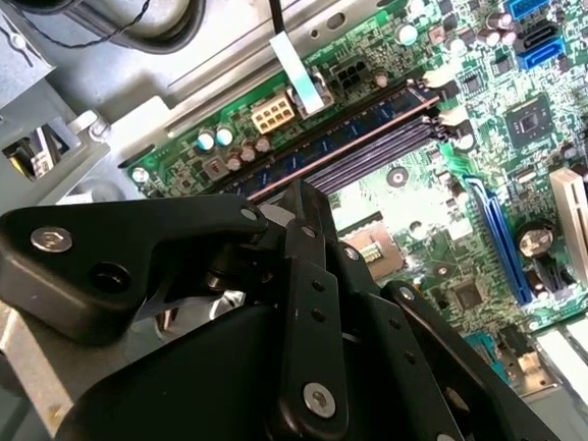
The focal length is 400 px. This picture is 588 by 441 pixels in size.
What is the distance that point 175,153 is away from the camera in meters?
0.210

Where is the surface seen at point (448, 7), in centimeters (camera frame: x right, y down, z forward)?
(7.0, -9.7, 18.1)

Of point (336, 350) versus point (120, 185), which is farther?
point (120, 185)

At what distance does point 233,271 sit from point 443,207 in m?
0.162

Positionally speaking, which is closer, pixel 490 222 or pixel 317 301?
pixel 317 301

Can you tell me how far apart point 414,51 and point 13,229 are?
18.1 cm

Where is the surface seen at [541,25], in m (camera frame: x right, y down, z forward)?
(0.112, -0.088, 0.182)

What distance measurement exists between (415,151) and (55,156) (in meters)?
0.187

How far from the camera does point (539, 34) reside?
0.181 metres

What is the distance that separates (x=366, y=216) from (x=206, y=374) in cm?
17.9

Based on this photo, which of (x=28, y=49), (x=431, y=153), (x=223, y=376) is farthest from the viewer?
(x=431, y=153)

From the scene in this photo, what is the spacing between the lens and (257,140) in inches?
7.71

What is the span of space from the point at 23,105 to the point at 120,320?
15.1cm

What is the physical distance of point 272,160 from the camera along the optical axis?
0.666ft

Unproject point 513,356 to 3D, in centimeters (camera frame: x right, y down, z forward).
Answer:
(14.7, 9.1, 27.0)

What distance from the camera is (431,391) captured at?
0.251ft

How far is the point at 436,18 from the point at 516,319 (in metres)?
0.211

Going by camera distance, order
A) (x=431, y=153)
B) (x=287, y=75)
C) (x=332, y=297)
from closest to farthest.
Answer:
(x=332, y=297) → (x=287, y=75) → (x=431, y=153)

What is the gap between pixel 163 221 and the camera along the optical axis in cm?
9.2

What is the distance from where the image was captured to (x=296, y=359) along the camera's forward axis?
0.068 metres

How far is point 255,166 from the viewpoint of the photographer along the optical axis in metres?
0.206

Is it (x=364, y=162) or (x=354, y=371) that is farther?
(x=364, y=162)

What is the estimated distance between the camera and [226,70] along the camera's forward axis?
202 millimetres
